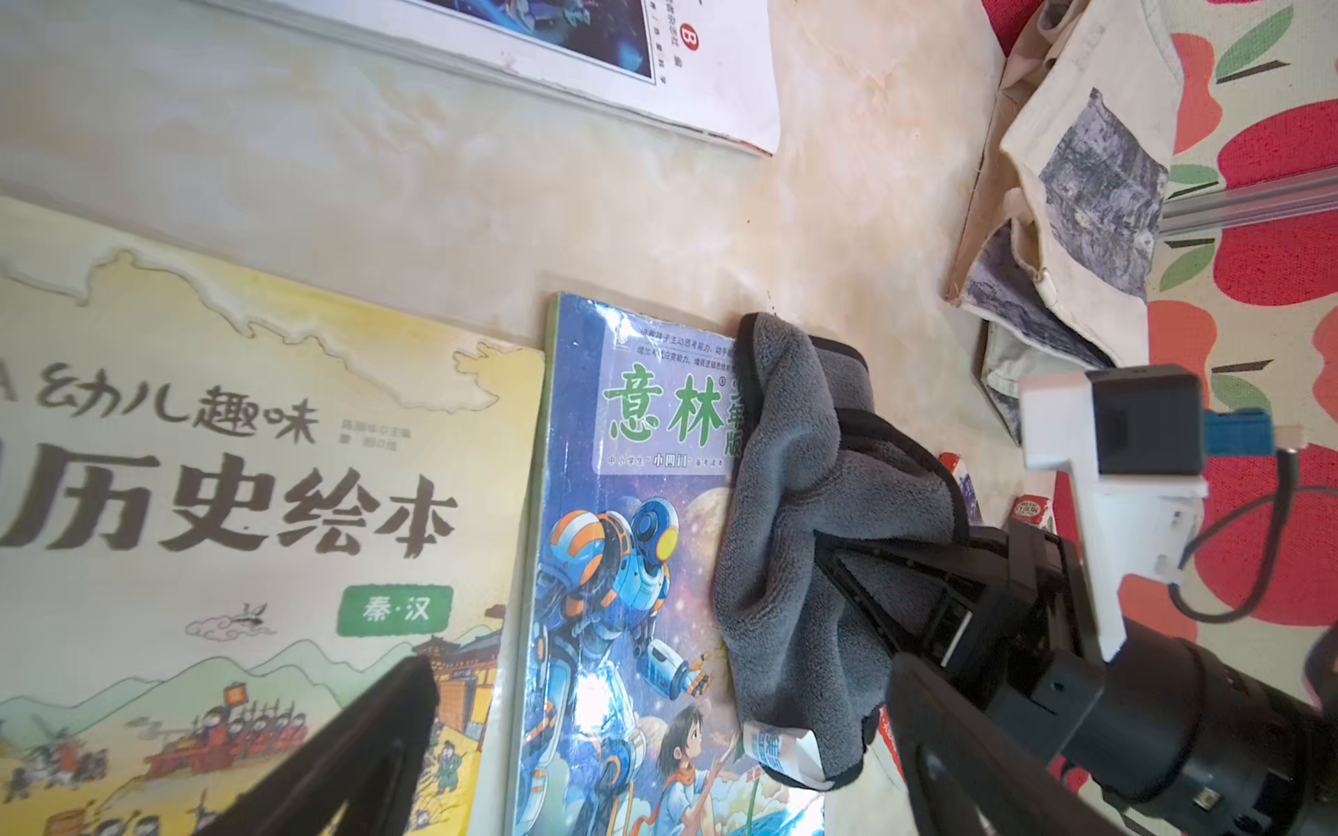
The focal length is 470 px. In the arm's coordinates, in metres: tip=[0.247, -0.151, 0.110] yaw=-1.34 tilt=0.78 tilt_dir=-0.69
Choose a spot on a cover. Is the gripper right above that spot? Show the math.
Cover: pixel (671, 62)
Going straight down, the gripper lands at: (500, 554)
Error right in the image ≈ 0.073 m
Error up in the image ≈ 0.188 m
Image right, in the arm's axes = (cos(yaw), sin(yaw)) = (cos(-1.34), sin(-1.34)) = (0.229, -0.973)
Image up, in the arm's axes = (-sin(yaw), cos(yaw)) = (0.973, 0.229)
Move = error right × image right + error up × image up = 0.073 × (0.229, -0.973) + 0.188 × (0.973, 0.229) = (0.200, -0.028) m
Target = tip + move = (0.247, -0.151) + (0.200, -0.028) = (0.447, -0.179) m
Length of the move = √(0.200² + (-0.028)²) = 0.202 m
Lined up (within 0.02 m)? 0.202 ≥ 0.02, so no
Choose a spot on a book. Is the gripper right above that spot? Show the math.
Book: pixel (267, 445)
Going straight down, the gripper lands at: (500, 554)
Error right in the image ≈ -0.063 m
Error up in the image ≈ 0.041 m
Image right, in the arm's axes = (cos(yaw), sin(yaw)) = (cos(-1.34), sin(-1.34)) = (0.229, -0.973)
Image up, in the arm's axes = (-sin(yaw), cos(yaw)) = (0.973, 0.229)
Move = error right × image right + error up × image up = -0.063 × (0.229, -0.973) + 0.041 × (0.973, 0.229) = (0.025, 0.071) m
Target = tip + move = (0.247, -0.151) + (0.025, 0.071) = (0.272, -0.080) m
Length of the move = √(0.025² + 0.071²) = 0.075 m
Lined up (within 0.02 m)? 0.075 ≥ 0.02, so no
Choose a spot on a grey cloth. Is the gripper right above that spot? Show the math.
Grey cloth: pixel (819, 480)
Going straight down, the gripper lands at: (500, 554)
Error right in the image ≈ 0.135 m
Error up in the image ≈ 0.016 m
Image right, in the arm's axes = (cos(yaw), sin(yaw)) = (cos(-1.34), sin(-1.34)) = (0.229, -0.973)
Image up, in the arm's axes = (-sin(yaw), cos(yaw)) = (0.973, 0.229)
Move = error right × image right + error up × image up = 0.135 × (0.229, -0.973) + 0.016 × (0.973, 0.229) = (0.046, -0.128) m
Target = tip + move = (0.247, -0.151) + (0.046, -0.128) = (0.293, -0.279) m
Length of the move = √(0.046² + (-0.128)²) = 0.136 m
Lined up (within 0.02 m)? 0.136 ≥ 0.02, so no
